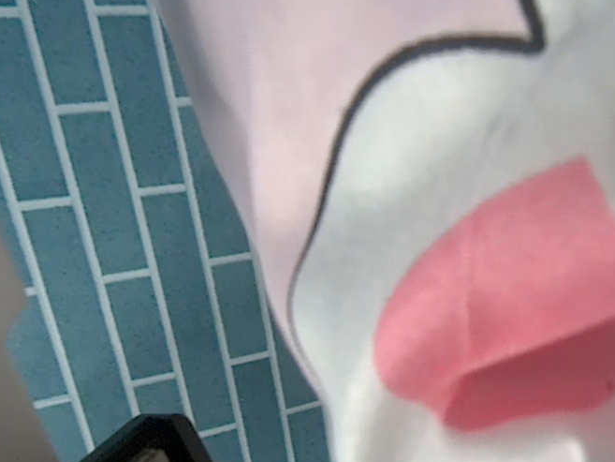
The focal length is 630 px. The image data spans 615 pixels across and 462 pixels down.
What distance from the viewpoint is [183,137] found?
0.587 m

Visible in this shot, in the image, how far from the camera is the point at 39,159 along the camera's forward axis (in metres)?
0.575

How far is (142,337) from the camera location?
619mm

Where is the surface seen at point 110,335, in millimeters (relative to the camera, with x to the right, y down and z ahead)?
(-161, 89, 614)

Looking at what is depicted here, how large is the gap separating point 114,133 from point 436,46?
54.4 centimetres

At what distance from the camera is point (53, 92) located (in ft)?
1.857

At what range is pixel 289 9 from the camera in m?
0.075

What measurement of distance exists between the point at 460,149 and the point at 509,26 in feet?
0.035

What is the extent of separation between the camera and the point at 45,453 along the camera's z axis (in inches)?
5.76

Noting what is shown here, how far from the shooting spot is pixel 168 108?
0.580 metres

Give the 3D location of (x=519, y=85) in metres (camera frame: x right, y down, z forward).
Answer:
(0.018, -0.012, 0.052)

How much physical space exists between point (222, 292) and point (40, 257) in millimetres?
139

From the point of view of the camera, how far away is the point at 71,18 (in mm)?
557

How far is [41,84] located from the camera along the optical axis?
563 millimetres

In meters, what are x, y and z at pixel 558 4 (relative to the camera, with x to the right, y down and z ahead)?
(0.020, -0.017, 0.049)
